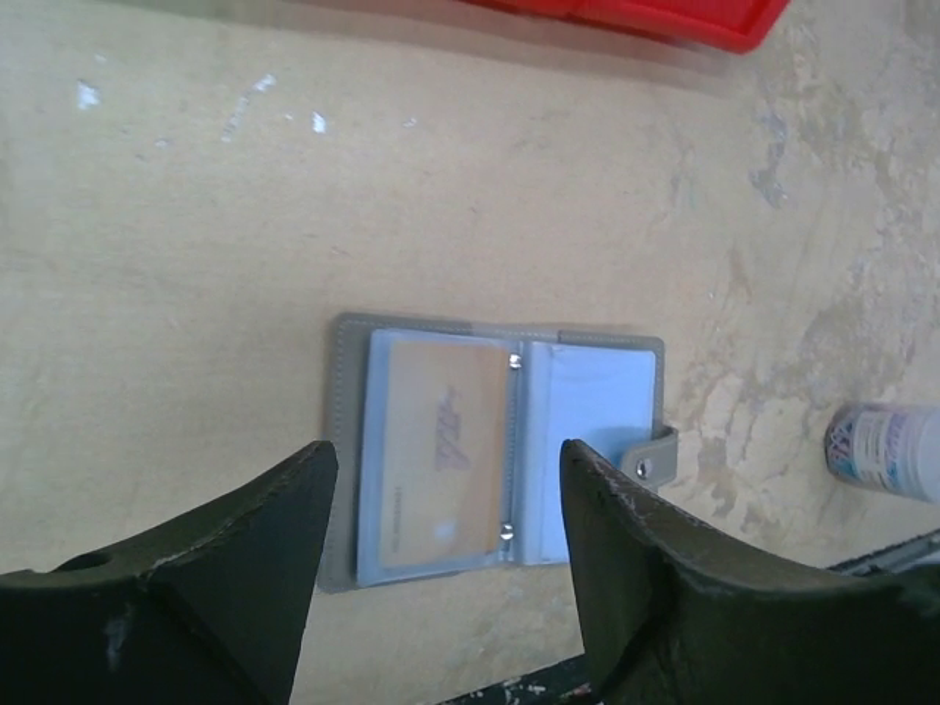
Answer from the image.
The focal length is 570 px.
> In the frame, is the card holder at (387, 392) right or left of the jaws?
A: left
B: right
A
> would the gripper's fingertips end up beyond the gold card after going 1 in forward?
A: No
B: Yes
A
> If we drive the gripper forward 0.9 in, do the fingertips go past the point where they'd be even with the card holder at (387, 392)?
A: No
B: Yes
A
